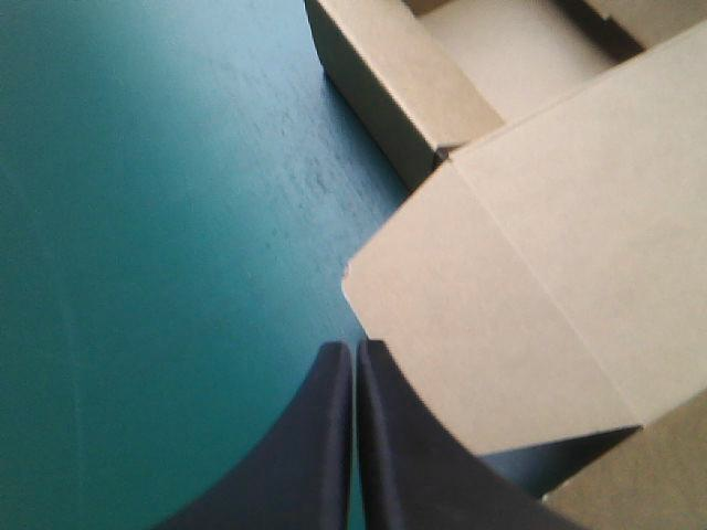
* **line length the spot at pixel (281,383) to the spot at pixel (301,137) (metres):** 0.206
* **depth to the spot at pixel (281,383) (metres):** 0.386
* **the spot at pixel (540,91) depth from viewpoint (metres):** 0.459
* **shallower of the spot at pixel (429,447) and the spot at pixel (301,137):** spot at pixel (429,447)
